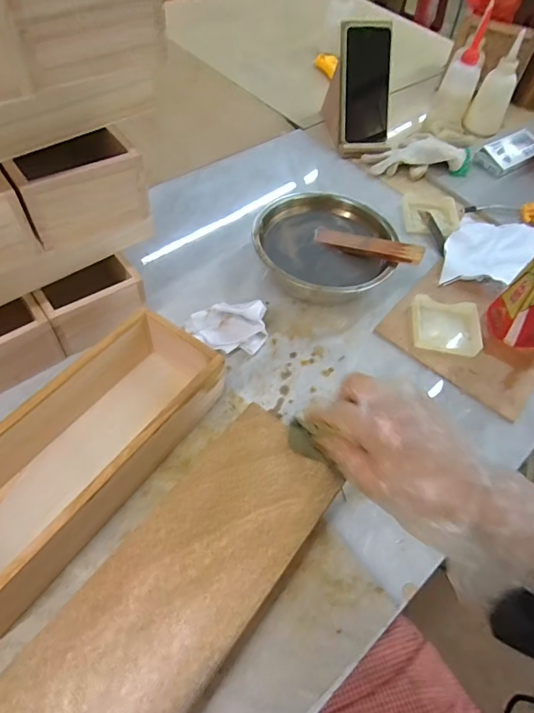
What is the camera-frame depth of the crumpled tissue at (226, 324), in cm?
48.8
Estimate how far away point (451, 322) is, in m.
0.511
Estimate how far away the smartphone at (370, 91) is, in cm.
71.6
